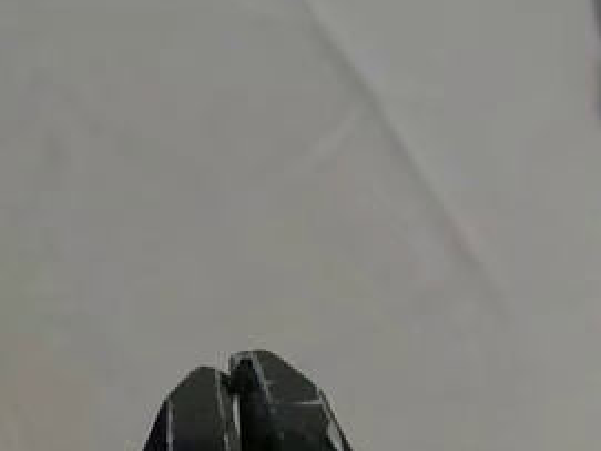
The distance between the lens and the surface at (591, 1) is 531 millimetres.
The surface at (528, 172) sits 465 millimetres from the camera.
The surface at (67, 34) appears at a camera distance of 515 millimetres.
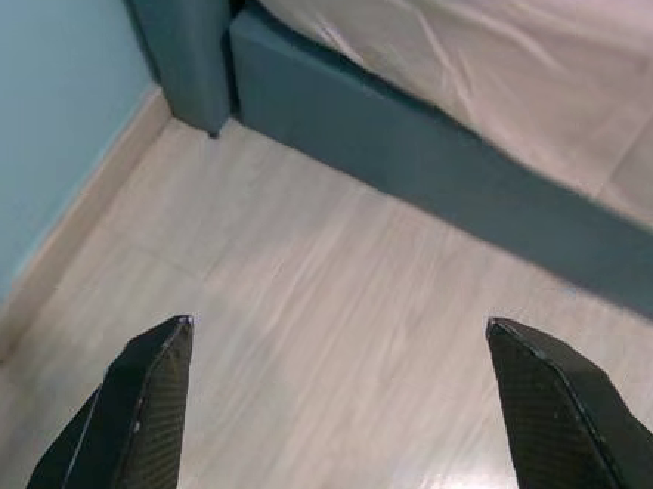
The distance between the lens and the surface at (500, 328) is 109 millimetres.
The surface at (405, 386) sits 725 millimetres from the camera.
The surface at (309, 451) appears at a camera distance of 693 millimetres.
